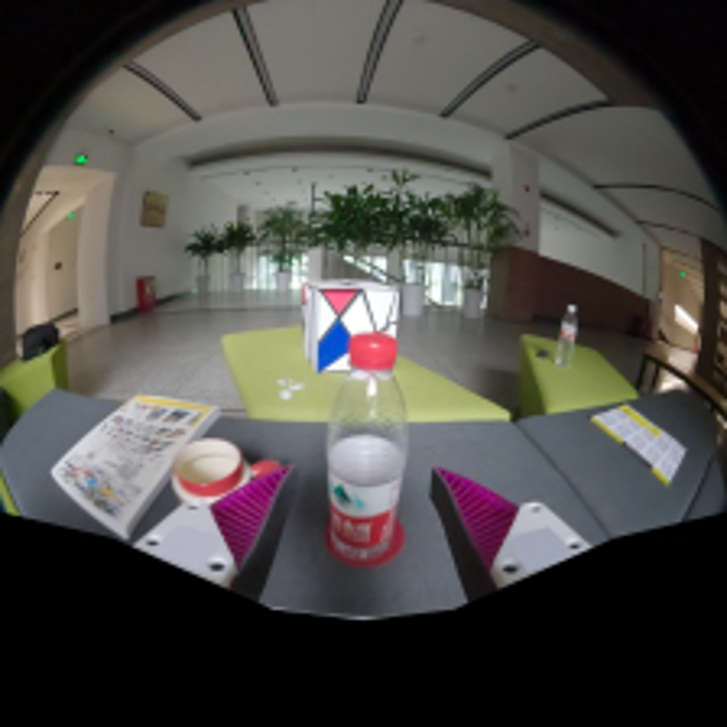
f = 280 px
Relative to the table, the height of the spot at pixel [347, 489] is 4.5 in.
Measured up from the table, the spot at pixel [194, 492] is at 3.0 in.
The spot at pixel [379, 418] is 7.0 in above the table.
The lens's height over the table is 10.9 in.
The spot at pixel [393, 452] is 6.0 in above the table.
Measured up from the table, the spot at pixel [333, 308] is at 6.6 in.
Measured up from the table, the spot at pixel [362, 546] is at 1.3 in.
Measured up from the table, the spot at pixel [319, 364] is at 1.1 in.
